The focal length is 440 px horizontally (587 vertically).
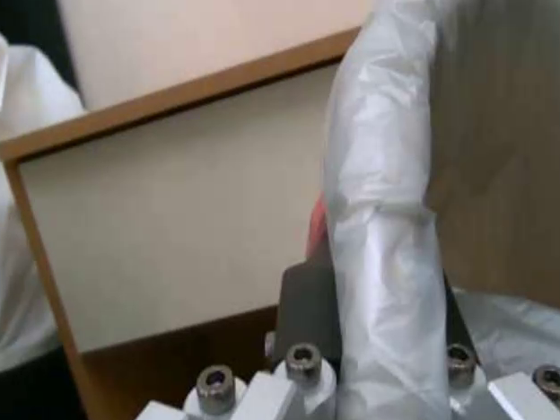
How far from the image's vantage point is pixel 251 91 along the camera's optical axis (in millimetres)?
359

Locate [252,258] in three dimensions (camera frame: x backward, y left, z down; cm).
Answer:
(-39.5, 2.4, 3.3)

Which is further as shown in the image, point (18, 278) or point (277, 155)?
point (18, 278)

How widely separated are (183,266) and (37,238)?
137mm

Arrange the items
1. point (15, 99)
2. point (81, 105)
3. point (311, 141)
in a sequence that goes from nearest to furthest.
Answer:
point (311, 141) < point (15, 99) < point (81, 105)

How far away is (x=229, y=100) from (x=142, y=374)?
307 millimetres

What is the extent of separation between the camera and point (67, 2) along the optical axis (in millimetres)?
703

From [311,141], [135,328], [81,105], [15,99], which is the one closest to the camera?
[311,141]

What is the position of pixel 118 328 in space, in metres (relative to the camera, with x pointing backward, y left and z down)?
(-0.429, 0.155, 0.086)

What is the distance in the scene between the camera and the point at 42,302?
0.48 meters

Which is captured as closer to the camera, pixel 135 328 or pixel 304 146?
pixel 304 146

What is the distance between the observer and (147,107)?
364 mm

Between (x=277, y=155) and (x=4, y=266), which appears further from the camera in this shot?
(x=4, y=266)

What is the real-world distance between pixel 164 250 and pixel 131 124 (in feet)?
0.28

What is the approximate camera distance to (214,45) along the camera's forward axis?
0.69m

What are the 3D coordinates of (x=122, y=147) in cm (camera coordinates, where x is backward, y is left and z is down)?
(-38.4, 13.2, -3.9)

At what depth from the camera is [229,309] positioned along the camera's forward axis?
0.41 metres

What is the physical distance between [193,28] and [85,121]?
34.9cm

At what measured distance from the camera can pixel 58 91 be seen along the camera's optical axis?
2.136 feet

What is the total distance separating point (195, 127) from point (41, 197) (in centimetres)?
15.2

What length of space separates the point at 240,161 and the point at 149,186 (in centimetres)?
8.3

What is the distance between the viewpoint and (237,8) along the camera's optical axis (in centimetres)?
67.2

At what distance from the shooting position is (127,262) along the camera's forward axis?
1.345 feet
